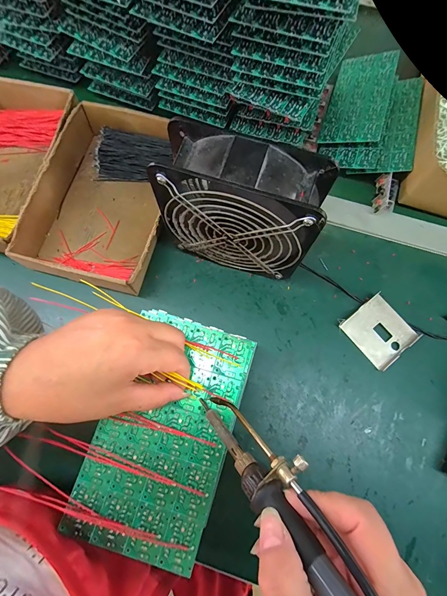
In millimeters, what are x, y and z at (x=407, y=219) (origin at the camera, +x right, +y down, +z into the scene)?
(251, -107, 391)

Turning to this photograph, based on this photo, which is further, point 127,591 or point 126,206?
point 126,206

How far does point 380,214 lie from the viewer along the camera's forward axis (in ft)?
1.276

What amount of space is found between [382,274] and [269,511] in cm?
30.8

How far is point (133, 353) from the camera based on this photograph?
0.592 feet

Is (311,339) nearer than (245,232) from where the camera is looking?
No

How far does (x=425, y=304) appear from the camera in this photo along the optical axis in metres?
0.353

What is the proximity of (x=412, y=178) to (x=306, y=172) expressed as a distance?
21.8cm

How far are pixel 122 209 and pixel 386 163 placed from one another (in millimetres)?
359

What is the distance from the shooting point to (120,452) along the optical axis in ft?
0.749

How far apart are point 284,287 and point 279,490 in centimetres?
23.1

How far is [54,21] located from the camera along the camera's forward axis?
379 mm

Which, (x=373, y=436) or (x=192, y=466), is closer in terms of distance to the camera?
(x=192, y=466)

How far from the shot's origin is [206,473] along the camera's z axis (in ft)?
0.735

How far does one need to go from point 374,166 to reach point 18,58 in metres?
0.573

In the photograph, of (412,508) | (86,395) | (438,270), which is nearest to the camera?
(86,395)

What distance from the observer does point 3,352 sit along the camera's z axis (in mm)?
179

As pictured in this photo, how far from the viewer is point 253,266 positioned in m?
0.338

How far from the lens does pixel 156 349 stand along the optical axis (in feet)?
0.633

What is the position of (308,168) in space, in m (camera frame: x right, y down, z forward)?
(0.071, -0.108, 0.240)

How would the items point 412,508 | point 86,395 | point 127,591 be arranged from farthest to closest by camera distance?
point 412,508
point 127,591
point 86,395

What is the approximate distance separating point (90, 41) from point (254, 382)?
47.7 centimetres

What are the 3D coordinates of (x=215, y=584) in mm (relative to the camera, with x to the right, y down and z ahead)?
(-9, 316, 316)
